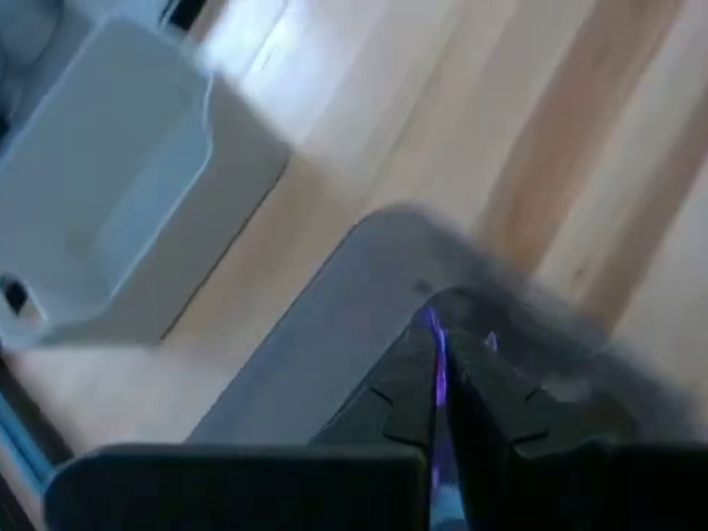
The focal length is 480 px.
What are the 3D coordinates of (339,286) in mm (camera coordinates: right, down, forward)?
(-5, 9, 196)

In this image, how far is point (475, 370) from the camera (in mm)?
79

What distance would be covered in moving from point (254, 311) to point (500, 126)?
7.21 inches

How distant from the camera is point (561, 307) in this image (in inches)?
8.59

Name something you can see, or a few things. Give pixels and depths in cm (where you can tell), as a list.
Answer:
- purple trinket [440, 384]
- grey tray [363, 309]: 21.6 cm

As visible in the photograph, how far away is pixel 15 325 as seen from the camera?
288 mm

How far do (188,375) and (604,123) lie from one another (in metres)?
0.285

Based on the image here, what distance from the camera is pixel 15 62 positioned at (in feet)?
8.683

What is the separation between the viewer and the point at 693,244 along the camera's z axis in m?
0.199

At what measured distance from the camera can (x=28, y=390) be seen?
15.15 inches

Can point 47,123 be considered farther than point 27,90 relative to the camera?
No

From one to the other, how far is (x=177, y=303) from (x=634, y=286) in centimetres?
27.0

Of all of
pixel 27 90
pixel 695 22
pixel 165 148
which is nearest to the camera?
pixel 695 22

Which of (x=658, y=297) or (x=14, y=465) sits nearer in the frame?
(x=658, y=297)

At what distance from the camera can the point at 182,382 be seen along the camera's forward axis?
1.030 feet

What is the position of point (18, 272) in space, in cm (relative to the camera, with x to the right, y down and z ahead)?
(-22.6, 0.5, 34.1)

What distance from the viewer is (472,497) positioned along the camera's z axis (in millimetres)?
76

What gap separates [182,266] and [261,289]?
5.2 cm
